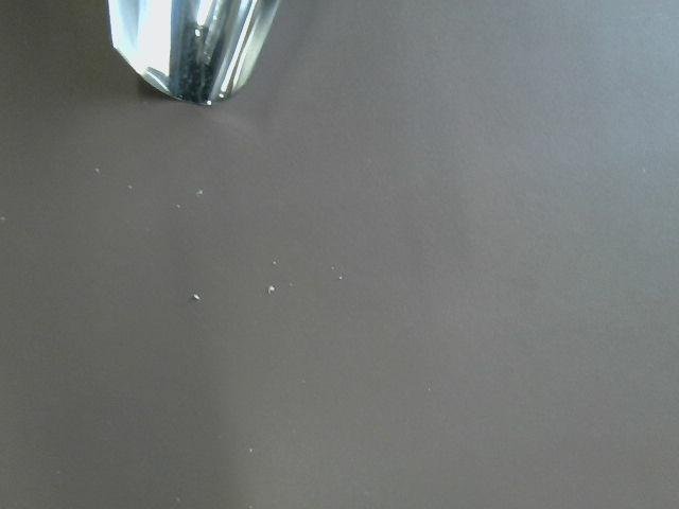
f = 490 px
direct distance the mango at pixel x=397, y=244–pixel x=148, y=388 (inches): not found
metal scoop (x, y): x=196, y=44
